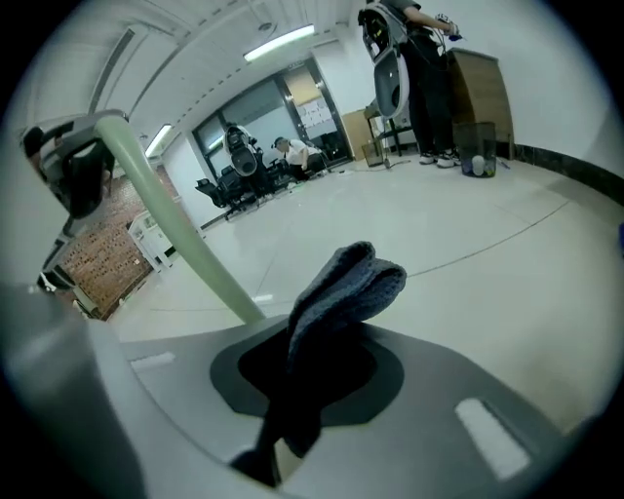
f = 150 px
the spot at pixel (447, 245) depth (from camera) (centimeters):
26.1
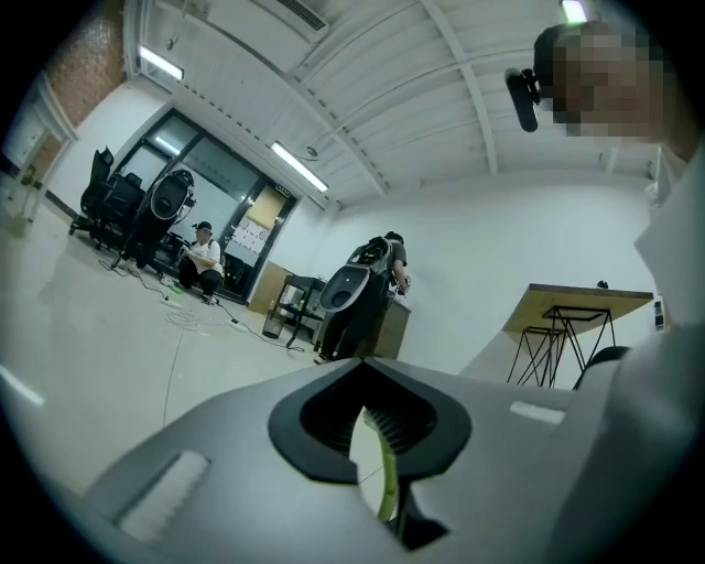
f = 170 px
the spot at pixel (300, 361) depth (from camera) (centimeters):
119.5
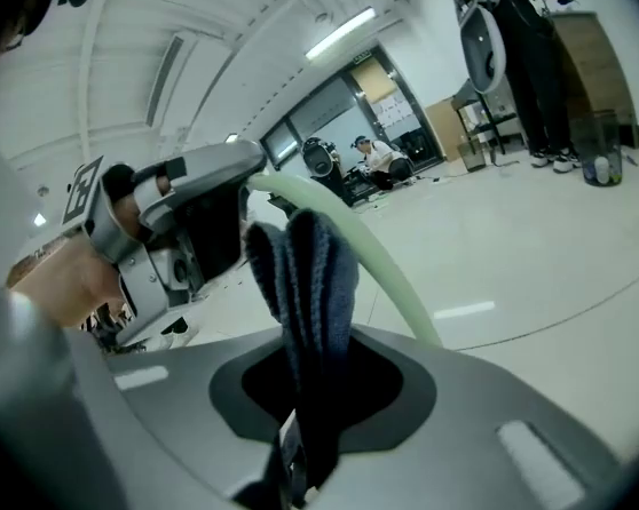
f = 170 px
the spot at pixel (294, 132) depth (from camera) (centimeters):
340.3
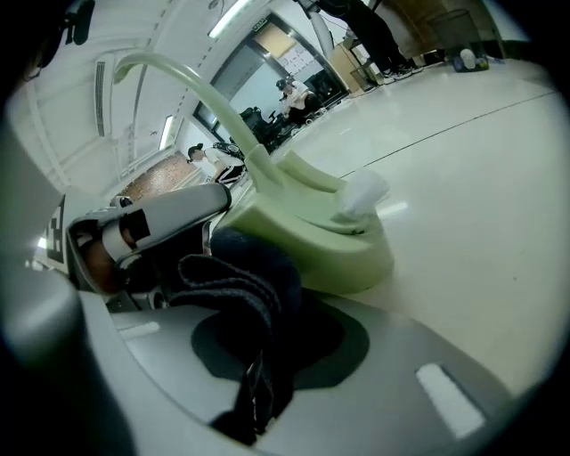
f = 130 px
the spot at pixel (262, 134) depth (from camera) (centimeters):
226.9
